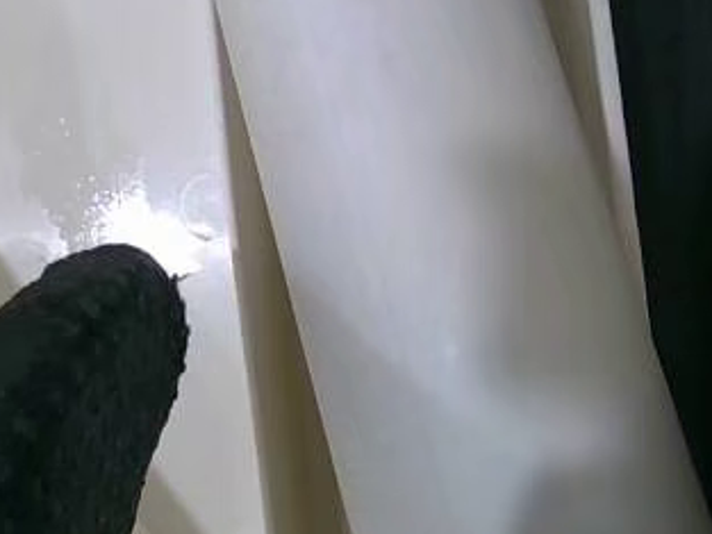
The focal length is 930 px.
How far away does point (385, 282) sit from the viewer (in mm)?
101

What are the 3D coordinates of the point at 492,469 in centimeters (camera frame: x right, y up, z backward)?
(1.4, -2.1, -9.7)

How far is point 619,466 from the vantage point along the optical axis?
9.9cm

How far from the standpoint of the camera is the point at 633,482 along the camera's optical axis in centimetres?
9.9

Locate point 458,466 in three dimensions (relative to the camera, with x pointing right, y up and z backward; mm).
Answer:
(11, -21, -98)

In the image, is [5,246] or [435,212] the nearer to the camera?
[435,212]

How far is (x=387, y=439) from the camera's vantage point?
100 millimetres

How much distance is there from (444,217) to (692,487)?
42 mm

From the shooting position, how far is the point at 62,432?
0.241 feet

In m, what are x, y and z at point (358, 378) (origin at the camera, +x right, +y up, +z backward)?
(0.000, -0.012, -0.101)

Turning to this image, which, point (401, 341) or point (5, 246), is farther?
point (5, 246)

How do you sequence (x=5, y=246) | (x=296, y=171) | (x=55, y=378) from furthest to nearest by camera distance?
(x=5, y=246)
(x=296, y=171)
(x=55, y=378)

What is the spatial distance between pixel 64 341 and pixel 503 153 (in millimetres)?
51

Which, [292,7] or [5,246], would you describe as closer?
[292,7]

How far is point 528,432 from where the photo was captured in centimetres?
9.7

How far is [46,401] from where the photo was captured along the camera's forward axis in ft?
0.24

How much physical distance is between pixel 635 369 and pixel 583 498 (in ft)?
0.05

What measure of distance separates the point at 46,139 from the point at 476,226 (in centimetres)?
13.1

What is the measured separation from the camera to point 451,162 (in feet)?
0.34

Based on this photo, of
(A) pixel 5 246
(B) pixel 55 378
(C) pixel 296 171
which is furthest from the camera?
(A) pixel 5 246

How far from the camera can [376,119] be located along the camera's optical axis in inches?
4.09
